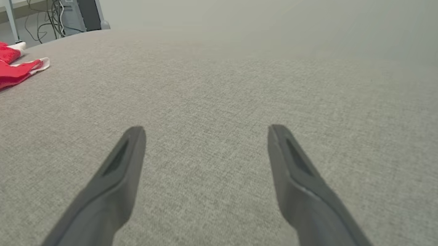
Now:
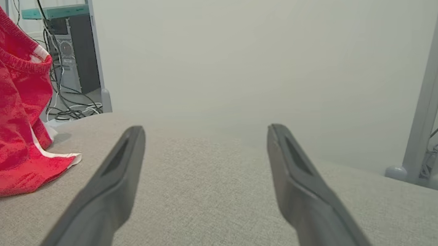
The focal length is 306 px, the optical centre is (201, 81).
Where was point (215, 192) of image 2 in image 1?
[205, 82]
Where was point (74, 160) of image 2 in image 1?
[39, 64]
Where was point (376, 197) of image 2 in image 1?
[419, 78]
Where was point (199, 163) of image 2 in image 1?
[190, 59]
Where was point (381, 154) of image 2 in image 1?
[415, 58]
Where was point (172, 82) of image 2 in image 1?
[174, 3]
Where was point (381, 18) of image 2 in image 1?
out of view
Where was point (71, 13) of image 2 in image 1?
out of view
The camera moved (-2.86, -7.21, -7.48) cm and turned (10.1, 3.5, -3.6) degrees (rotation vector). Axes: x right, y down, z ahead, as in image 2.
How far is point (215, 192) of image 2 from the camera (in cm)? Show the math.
Same point in image 1: (205, 82)
Lens distortion: small
Without the rotation = (205, 82) rotated by (-10.1, -3.5, 3.6) degrees = (184, 136)
Parallax in y = 136 - 192 = -56 px
Pixels from centre = 136 - 81 = 55 px
Depth = (focal length · move down - pixels from centre · move ahead) / parallax = (306 · (-7.21) - 55 · (-7.48)) / (-56) = (-2206.26 - (-411.4)) / (-56) = -1794.86 / (-56) = 32.1 cm
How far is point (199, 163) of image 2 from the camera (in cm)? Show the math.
Same point in image 1: (190, 59)
Lens distortion: small
Without the rotation = (190, 59) rotated by (-10.1, -3.5, 3.6) degrees = (171, 112)
Parallax in y = 112 - 163 = -51 px
Pixels from centre = 112 - 81 = 31 px
Depth = (focal length · move down - pixels from centre · move ahead) / parallax = (306 · (-7.21) - 31 · (-7.48)) / (-51) = (-2206.26 - (-231.88)) / (-51) = -1974.38 / (-51) = 38.7 cm
